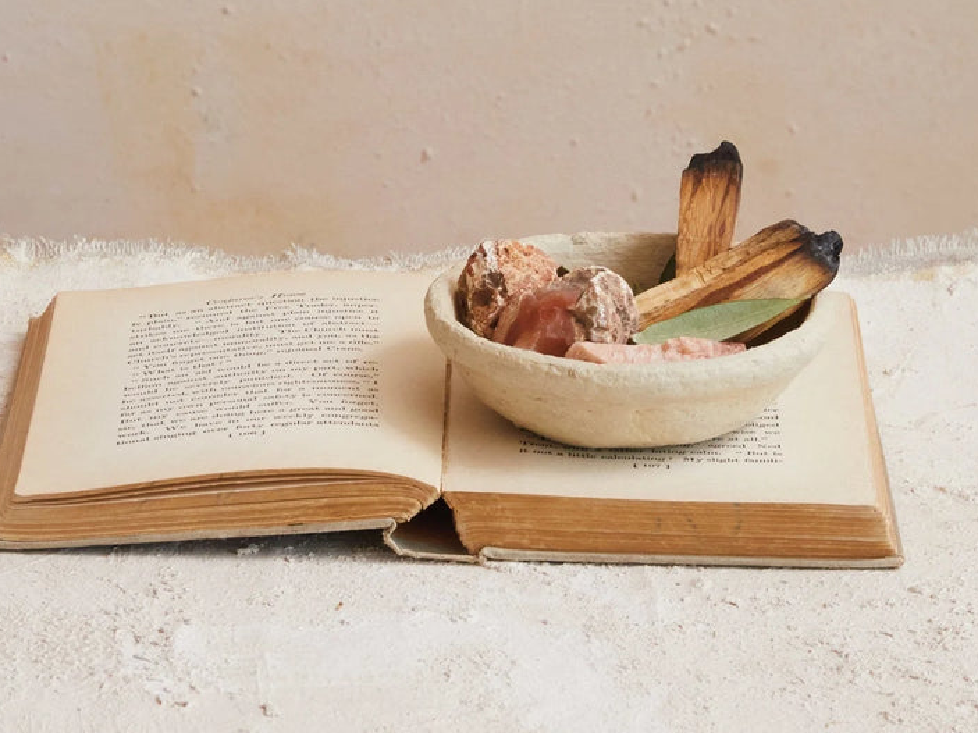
Input: How far does the pink rock chunk at [653, 351] extend at its longest in centimeters?
Output: 5 centimeters
Input: Could you work out the distance between the raw mineral stone at [569, 312] and the paper mache bowl at [619, 385] in centimeters?
Output: 3 centimeters
Input: How long do you think the open book is in centimeters?
Output: 26 centimeters
Input: Roughly how long would you say the raw mineral stone at [569, 312] is in centimeters?
Output: 4 centimeters
Input: What is the distance between the camera and the raw mineral stone at [569, 312] in centimeters?
Output: 71 centimeters
Input: How far is the open book at [397, 437] located from the palo santo stick at [749, 273] in centimeters?
Output: 12 centimeters
